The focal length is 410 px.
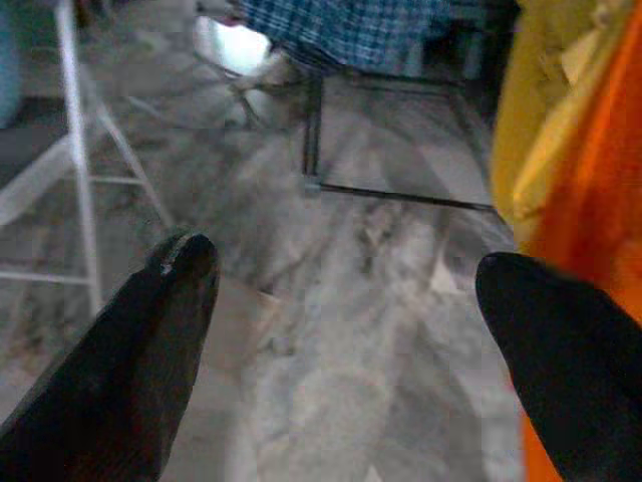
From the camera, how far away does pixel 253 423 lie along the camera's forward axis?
706 millimetres

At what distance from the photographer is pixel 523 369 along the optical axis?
82 millimetres

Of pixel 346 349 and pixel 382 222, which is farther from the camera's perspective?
pixel 382 222

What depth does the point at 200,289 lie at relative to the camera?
85mm

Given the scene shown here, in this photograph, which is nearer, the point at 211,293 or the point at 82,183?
the point at 211,293

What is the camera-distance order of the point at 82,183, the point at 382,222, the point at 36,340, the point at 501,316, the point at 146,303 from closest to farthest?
the point at 146,303 → the point at 501,316 → the point at 82,183 → the point at 36,340 → the point at 382,222

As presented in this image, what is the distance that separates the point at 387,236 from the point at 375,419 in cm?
44.9

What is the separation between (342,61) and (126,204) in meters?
0.805

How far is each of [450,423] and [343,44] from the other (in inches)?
25.05

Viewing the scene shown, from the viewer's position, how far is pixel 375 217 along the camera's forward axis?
3.479 feet

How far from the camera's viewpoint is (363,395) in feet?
2.439

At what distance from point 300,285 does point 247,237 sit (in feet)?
0.650

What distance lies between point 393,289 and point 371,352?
166 millimetres

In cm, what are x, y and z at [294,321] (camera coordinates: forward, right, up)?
(84.3, -6.1, -16.8)

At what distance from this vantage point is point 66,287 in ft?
2.874

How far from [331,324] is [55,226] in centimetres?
72.4

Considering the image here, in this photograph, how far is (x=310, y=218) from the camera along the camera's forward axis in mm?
1052

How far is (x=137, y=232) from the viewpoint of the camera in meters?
0.988

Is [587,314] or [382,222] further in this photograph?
[382,222]

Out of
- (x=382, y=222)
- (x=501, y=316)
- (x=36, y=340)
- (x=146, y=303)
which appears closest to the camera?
(x=146, y=303)

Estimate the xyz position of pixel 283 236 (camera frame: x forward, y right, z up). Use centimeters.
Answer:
(100.4, -10.0, 1.1)

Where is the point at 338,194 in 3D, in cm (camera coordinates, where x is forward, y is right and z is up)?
(112.0, 4.1, 12.9)

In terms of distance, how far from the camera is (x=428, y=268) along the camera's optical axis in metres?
0.947
